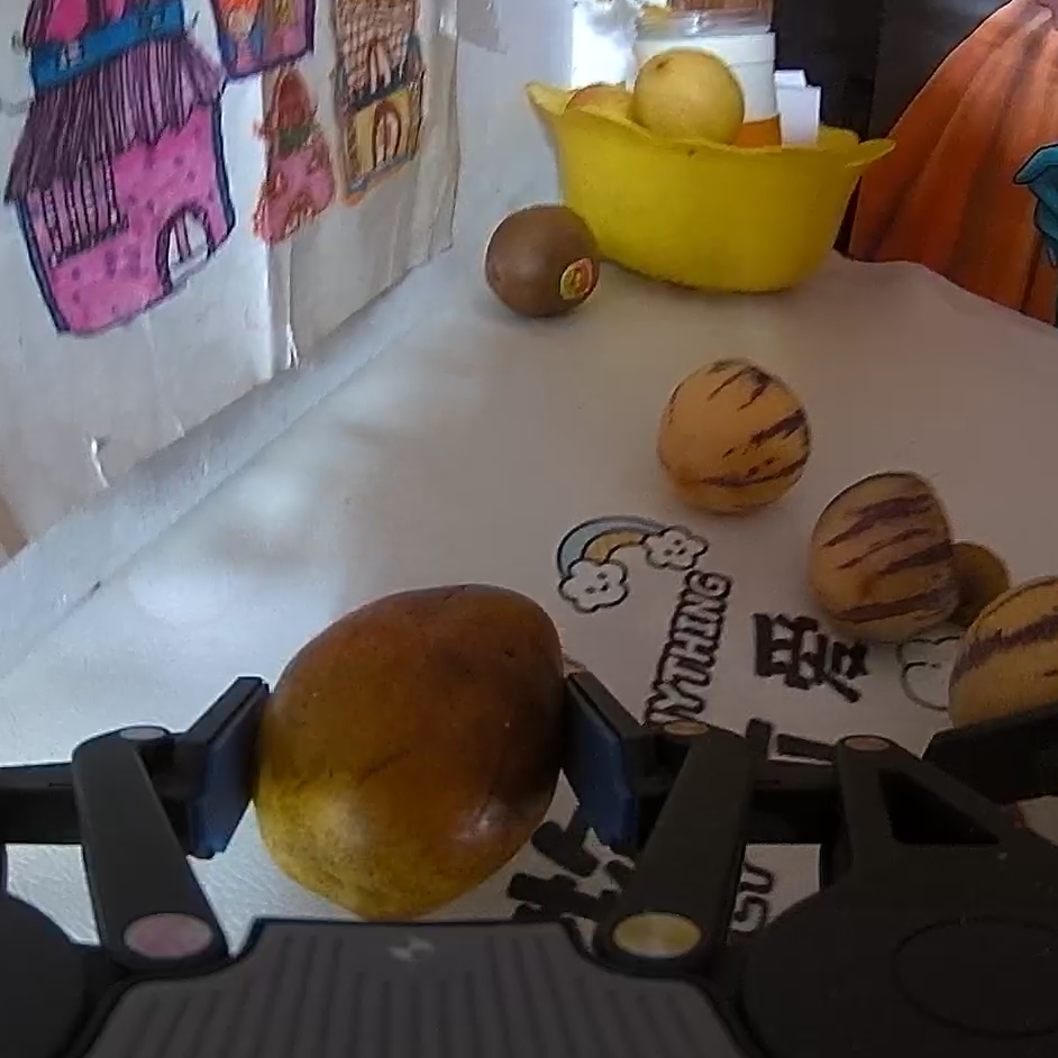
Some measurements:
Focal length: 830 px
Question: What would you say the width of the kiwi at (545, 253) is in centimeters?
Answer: ~5.7 cm.

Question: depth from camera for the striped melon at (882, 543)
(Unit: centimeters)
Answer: ~20.2 cm.

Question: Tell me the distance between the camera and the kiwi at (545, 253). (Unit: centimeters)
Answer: ~39.4 cm.

